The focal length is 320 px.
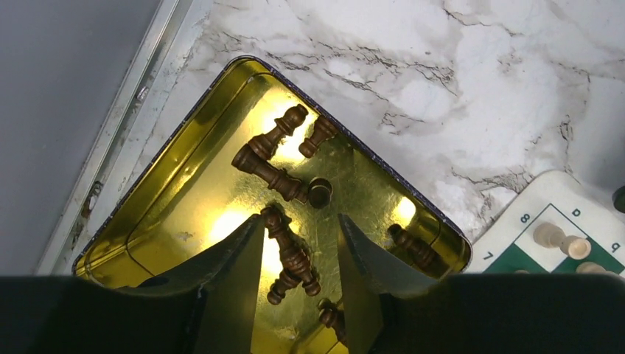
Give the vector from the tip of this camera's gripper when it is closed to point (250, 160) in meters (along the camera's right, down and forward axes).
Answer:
(-0.034, -0.032, 0.055)

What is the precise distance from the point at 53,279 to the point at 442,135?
22.0cm

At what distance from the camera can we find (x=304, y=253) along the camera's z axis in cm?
22.2

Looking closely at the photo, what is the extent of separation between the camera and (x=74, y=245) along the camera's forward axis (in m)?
0.261

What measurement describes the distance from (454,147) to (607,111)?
10.3cm

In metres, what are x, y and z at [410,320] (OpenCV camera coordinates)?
(0.014, 0.020, 0.047)

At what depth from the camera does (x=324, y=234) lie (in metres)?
0.227

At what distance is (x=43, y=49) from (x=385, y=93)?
0.686 feet

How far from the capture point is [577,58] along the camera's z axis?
20.7 centimetres

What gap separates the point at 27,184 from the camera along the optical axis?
0.736 feet

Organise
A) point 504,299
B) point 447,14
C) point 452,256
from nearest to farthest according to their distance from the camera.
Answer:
point 504,299 < point 452,256 < point 447,14

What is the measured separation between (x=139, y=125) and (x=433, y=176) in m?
0.221

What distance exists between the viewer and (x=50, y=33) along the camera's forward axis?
0.184 meters

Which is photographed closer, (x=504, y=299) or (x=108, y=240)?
(x=504, y=299)

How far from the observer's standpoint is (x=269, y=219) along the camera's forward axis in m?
0.215

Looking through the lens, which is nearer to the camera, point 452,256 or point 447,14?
point 452,256

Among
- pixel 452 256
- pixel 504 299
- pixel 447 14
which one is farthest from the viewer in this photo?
pixel 447 14

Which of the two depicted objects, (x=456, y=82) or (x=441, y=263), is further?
(x=456, y=82)

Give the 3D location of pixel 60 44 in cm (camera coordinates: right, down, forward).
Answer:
(-15.6, -8.3, 19.3)

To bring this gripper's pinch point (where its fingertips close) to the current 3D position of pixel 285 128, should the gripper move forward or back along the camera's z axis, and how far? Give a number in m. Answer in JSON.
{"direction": "forward", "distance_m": 0.054}

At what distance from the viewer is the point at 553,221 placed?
0.221m

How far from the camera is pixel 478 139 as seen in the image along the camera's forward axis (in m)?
0.217

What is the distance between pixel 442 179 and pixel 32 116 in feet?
0.893

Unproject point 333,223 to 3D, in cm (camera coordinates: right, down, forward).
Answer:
(1.3, 3.0, 22.6)

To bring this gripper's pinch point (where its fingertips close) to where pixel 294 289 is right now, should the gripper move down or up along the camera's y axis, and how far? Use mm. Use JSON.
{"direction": "down", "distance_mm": 61}

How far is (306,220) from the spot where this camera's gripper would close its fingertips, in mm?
77

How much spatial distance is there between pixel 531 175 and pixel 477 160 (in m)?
0.039
